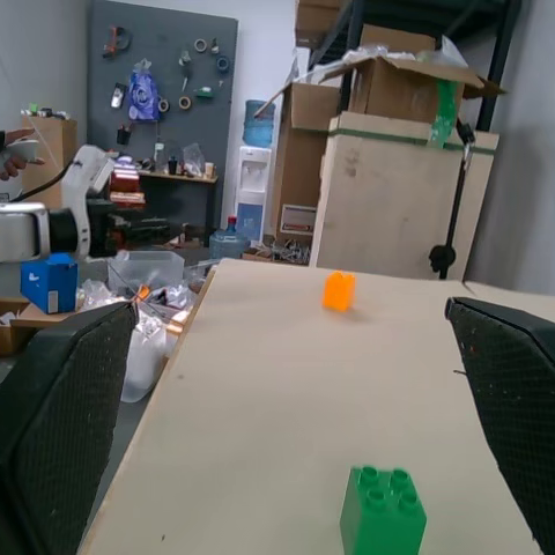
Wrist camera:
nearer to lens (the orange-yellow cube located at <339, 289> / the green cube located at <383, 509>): the green cube
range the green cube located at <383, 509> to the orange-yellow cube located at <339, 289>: 37.3cm
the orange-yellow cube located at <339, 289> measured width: 3.9cm
